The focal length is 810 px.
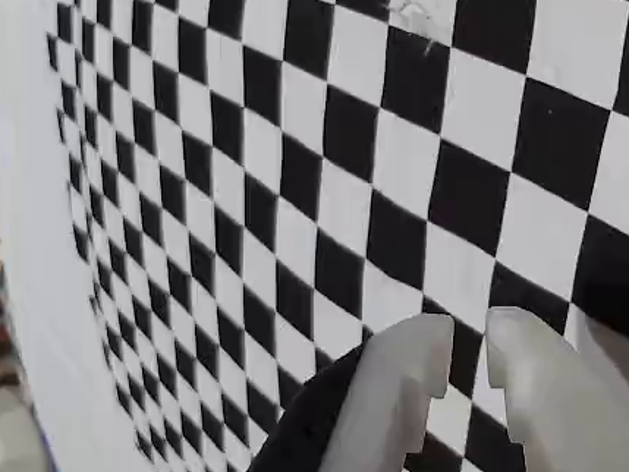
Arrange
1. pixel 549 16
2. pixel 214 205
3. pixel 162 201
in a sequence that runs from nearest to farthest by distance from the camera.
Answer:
pixel 549 16
pixel 214 205
pixel 162 201

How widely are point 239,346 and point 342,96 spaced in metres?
0.12

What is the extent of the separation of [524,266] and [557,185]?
0.068 ft

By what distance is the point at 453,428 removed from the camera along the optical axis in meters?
0.20

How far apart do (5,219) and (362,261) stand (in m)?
0.48

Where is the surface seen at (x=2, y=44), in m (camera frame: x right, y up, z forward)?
(-0.216, 0.124, 0.485)

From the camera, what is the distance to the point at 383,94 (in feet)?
0.60

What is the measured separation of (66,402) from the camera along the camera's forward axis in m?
0.59

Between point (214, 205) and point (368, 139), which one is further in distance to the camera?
point (214, 205)

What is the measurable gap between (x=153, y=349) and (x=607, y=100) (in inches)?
11.08

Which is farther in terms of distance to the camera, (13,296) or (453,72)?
(13,296)

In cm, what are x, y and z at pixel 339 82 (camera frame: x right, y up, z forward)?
(0.6, 3.7, 19.5)

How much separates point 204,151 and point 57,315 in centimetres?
30.9

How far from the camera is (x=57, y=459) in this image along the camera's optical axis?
73.7 centimetres

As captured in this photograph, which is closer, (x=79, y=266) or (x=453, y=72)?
(x=453, y=72)

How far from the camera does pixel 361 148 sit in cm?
19.5

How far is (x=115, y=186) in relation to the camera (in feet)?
1.14

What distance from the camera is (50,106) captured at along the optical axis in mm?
418

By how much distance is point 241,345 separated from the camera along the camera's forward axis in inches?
11.20

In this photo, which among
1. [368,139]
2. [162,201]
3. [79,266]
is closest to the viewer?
[368,139]

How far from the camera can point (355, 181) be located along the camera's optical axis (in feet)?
0.66

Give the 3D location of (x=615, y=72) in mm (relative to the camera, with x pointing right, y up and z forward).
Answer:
(52, 28, 130)

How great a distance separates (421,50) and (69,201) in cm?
30.5
